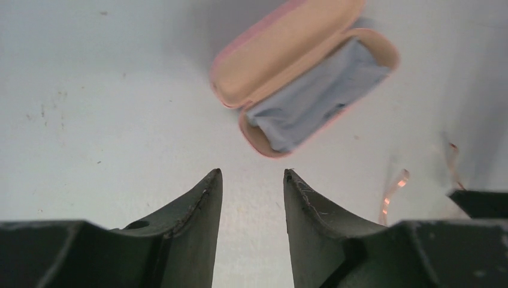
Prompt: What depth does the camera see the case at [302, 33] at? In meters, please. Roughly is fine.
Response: 0.23 m

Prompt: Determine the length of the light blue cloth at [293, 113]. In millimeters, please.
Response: 127 mm

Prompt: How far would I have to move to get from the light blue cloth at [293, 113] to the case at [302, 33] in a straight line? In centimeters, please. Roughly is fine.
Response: 7 cm

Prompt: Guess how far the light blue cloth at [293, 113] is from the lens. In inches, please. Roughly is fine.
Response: 9 in

